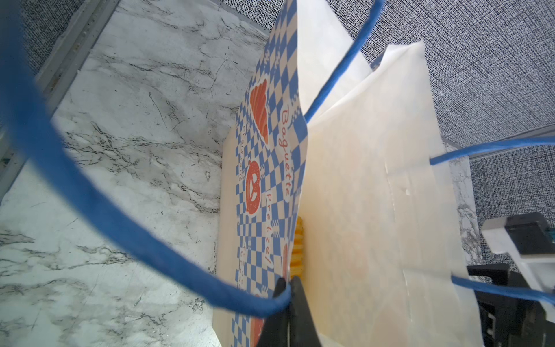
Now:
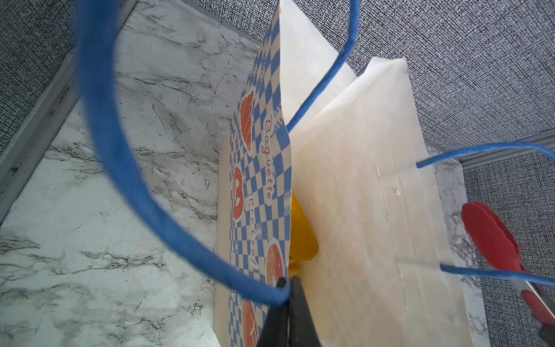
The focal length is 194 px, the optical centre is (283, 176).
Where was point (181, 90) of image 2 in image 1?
[179, 77]
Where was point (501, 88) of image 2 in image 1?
[514, 76]
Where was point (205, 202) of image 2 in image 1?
[205, 195]
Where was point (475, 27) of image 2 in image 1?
[492, 8]
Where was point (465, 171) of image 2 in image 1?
[472, 163]
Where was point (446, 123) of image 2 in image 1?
[454, 113]
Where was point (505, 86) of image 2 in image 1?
[519, 74]
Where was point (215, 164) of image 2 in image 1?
[215, 155]
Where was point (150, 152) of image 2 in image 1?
[147, 143]
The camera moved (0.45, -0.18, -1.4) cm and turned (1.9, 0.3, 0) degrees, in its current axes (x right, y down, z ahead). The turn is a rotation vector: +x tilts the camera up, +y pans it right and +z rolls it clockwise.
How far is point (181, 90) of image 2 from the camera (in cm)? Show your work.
In image 1: (179, 77)
Lens distortion: small, but non-square pixels can throw off triangulation
Depth ≈ 35.2 cm
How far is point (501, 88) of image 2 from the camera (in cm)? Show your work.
In image 1: (514, 76)
Lens distortion: small
Corrected for the turn = (514, 76) rotated by (-1.9, -0.3, 0) degrees = (508, 85)
Shift in x = 508 - 501 = 7 px, too small to triangulate
Depth ≈ 50.6 cm
